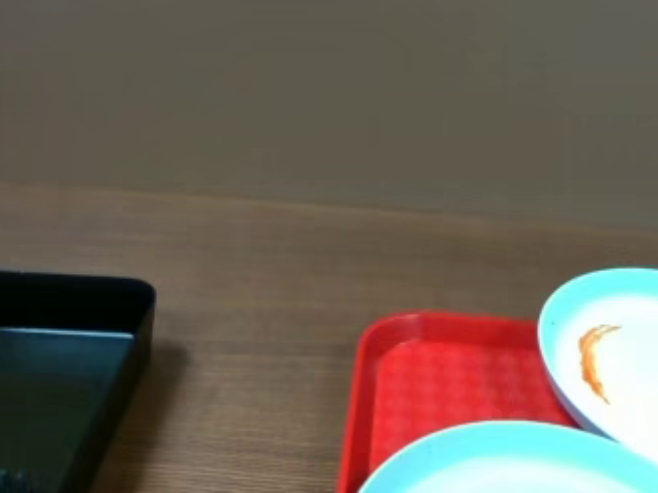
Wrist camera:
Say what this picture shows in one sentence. A wooden table holds a red tray with two light blue and white dishes, with a black container off to the left.
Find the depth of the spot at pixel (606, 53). 0.547 m.
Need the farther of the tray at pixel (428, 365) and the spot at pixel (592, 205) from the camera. The spot at pixel (592, 205).
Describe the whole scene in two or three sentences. A brown wood-grain surface sits in front of a plain grayish wall. On the right is a red tray with two white dishes that have light blue rims, and the farther one has an orange-brown smear on it. On the left, part of a black open container is in view.
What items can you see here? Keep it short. Two plates, a red tray, a black bin and a wooden table.
